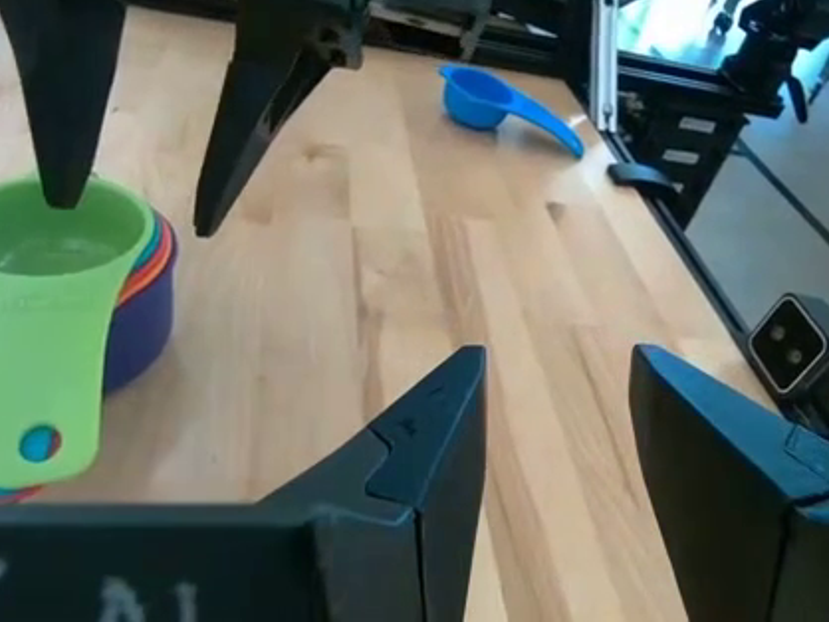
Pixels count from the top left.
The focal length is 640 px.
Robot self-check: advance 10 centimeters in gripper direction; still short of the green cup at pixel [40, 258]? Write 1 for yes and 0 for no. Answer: 1
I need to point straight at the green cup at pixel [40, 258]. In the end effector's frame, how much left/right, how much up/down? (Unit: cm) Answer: 19.2 centimeters to the left; 2.6 centimeters down.
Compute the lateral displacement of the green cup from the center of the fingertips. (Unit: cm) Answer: 19.2 centimeters to the left.
